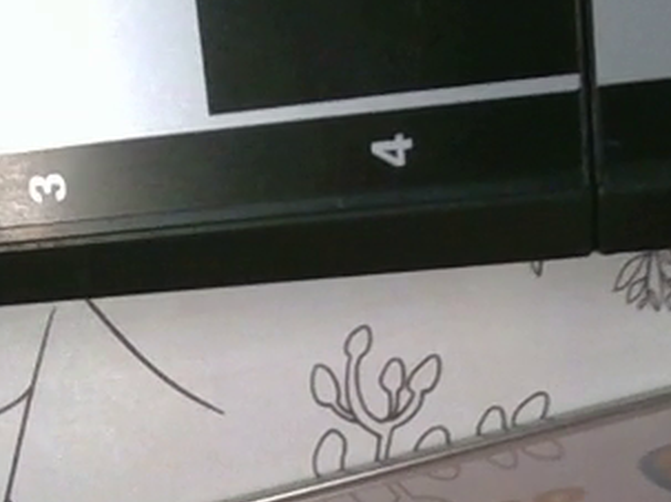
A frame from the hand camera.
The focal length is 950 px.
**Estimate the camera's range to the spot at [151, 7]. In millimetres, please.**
85 mm

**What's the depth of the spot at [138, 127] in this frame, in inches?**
3.4 in

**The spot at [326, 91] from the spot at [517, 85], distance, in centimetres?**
1.6 cm

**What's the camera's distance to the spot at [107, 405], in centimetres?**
10.6 cm

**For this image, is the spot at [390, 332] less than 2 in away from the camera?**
no

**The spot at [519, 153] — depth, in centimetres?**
8.2 cm

